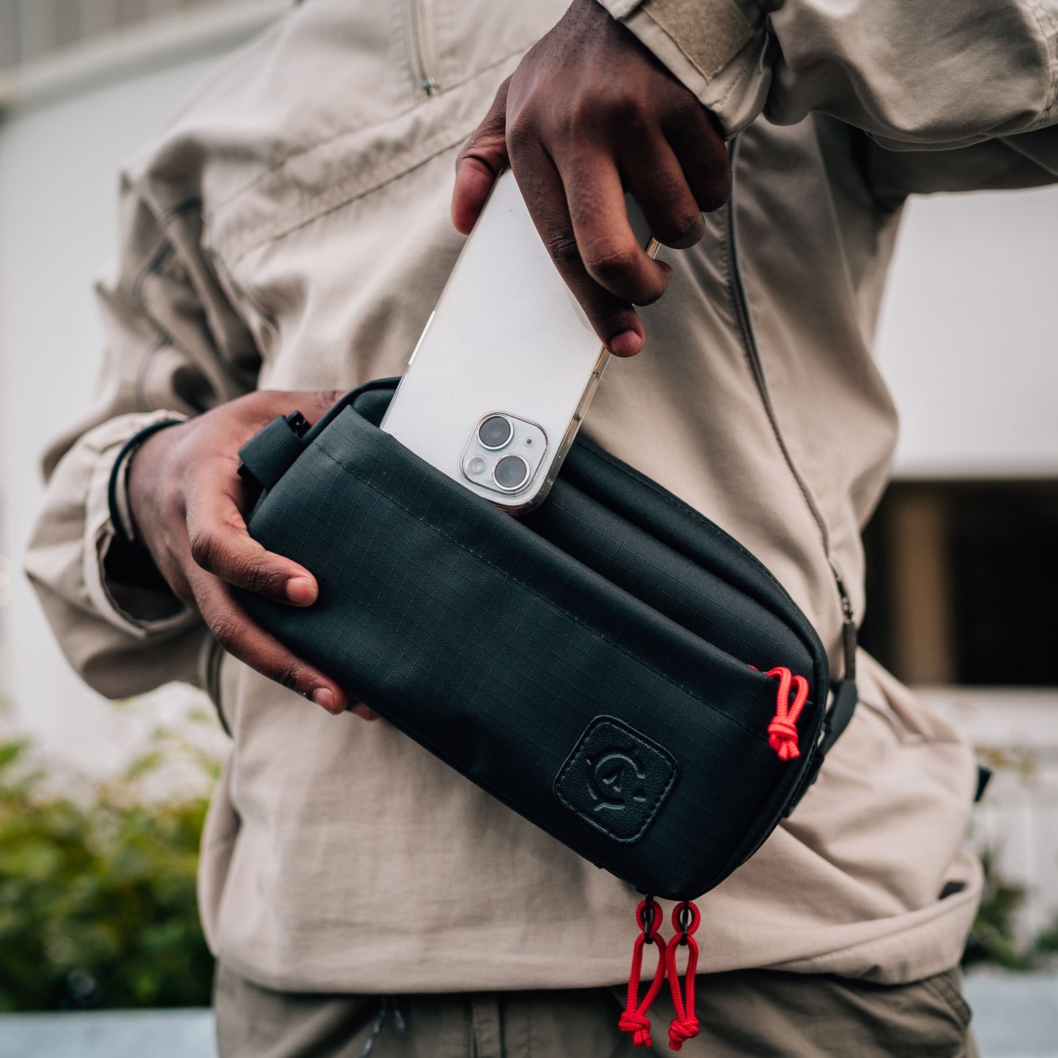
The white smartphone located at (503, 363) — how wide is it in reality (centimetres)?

7.4 centimetres

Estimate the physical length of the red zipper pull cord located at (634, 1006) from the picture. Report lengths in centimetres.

5.9 centimetres

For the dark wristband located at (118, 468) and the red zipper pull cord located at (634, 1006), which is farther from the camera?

the dark wristband

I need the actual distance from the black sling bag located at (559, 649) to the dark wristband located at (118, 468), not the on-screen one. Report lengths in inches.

10.6 inches

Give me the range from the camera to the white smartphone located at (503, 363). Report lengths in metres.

0.525 metres

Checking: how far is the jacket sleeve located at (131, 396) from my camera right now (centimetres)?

73.7 centimetres

